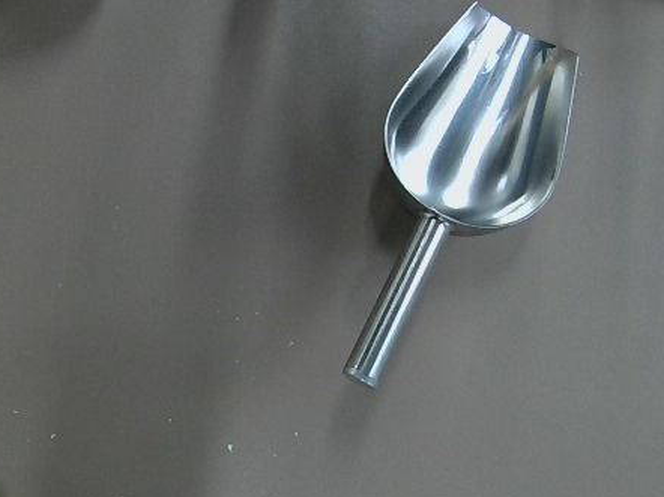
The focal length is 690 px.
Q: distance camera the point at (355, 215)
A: Around 40.5 centimeters
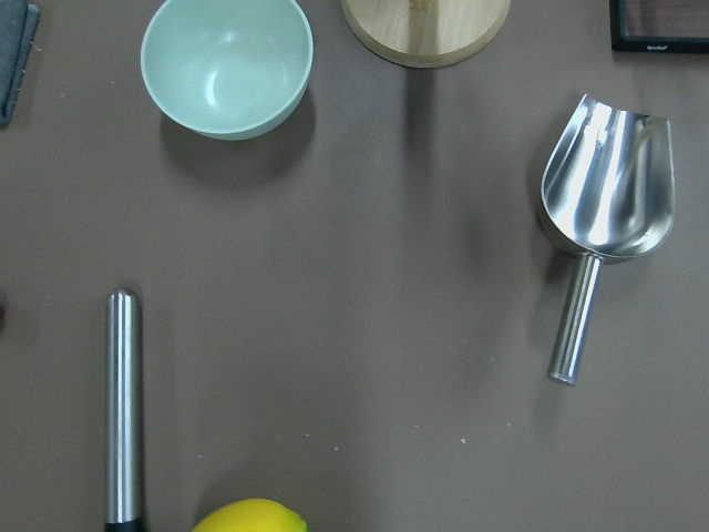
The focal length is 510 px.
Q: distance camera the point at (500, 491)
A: Around 38.2 centimeters
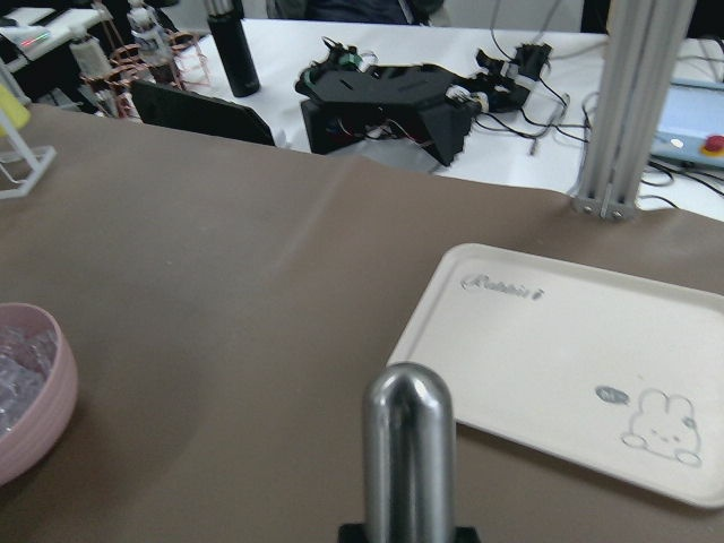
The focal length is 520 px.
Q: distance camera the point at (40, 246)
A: Around 77.5 centimeters
